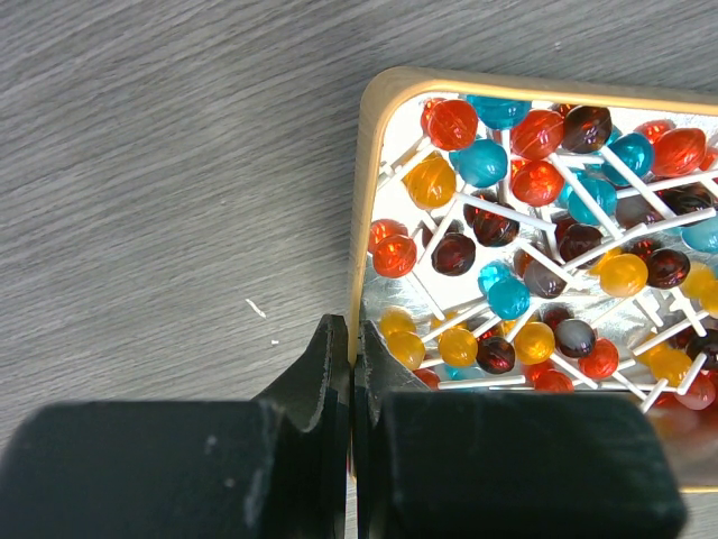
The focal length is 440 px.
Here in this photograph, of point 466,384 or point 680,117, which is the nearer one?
point 680,117

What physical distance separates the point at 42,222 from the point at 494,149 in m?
0.166

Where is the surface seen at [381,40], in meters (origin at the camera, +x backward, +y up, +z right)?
(-0.142, 0.075, 0.007)

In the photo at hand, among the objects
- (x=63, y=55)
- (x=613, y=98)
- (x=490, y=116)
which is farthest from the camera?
(x=63, y=55)

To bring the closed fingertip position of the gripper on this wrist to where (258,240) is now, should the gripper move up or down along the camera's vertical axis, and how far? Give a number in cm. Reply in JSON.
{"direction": "up", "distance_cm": 3.0}

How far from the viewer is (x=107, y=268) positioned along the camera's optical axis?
17.4 cm

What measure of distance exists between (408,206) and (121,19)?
0.110 metres

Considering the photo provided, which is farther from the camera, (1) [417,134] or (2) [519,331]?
(2) [519,331]

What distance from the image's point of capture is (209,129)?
153 millimetres

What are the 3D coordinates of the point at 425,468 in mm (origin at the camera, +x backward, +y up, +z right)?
(-31, -14, 5)

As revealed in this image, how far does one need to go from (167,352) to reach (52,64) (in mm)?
115

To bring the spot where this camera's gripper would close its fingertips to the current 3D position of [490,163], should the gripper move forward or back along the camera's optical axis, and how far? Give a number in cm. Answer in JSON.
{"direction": "back", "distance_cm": 2.2}

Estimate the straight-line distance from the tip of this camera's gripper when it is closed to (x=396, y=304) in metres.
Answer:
0.021

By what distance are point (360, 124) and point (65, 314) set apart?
0.147 metres

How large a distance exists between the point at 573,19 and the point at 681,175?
60 mm

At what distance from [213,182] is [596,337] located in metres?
0.152

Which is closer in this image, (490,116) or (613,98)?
(613,98)

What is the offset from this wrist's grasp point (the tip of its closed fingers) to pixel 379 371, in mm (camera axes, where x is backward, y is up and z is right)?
(55, -3, 8)

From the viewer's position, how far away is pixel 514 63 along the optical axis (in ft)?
0.474

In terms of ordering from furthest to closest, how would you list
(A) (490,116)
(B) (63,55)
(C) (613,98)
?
1. (B) (63,55)
2. (A) (490,116)
3. (C) (613,98)

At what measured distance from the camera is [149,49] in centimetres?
14.3

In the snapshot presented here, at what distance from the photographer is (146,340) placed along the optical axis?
18.8cm

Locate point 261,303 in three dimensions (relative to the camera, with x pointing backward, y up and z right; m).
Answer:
(-0.181, -0.013, -0.040)

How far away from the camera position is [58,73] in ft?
0.478

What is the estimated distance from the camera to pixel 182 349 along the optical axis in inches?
7.49

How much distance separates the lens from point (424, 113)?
125 millimetres

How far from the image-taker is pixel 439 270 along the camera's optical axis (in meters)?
0.145
